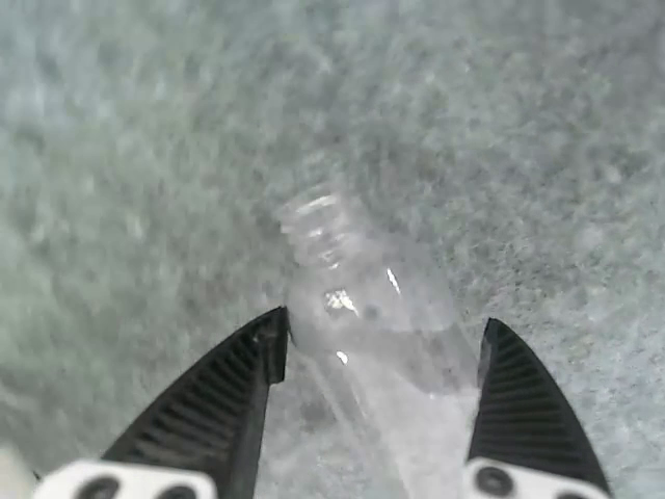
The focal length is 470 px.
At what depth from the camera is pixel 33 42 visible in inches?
4.41

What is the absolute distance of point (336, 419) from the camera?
158 millimetres

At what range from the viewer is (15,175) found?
0.405 ft

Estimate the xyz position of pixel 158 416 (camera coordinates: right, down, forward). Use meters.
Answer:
(-0.035, 0.031, 0.089)

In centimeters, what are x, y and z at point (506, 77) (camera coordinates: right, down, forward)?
(4.3, -4.5, 12.3)

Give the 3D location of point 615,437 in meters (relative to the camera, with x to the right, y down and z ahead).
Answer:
(0.102, 0.070, 0.175)

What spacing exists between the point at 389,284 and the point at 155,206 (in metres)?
0.069

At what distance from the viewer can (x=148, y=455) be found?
0.261 ft

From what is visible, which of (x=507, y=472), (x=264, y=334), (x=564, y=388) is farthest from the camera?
(x=564, y=388)

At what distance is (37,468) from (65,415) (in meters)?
0.026

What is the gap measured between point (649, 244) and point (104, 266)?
0.535 feet

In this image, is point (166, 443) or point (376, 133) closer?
point (166, 443)

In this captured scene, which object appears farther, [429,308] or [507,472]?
[429,308]

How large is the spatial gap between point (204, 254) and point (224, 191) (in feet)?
0.065

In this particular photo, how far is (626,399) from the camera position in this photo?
16.8cm

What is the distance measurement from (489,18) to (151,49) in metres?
0.084

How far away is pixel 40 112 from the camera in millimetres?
118

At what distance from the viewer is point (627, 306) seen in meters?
0.153

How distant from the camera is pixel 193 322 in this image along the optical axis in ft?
0.472

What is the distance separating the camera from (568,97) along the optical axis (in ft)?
0.412

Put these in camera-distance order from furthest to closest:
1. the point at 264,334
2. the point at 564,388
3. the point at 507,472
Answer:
the point at 564,388 > the point at 264,334 > the point at 507,472

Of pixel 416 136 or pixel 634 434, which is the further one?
pixel 634 434

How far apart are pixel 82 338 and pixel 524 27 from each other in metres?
0.152
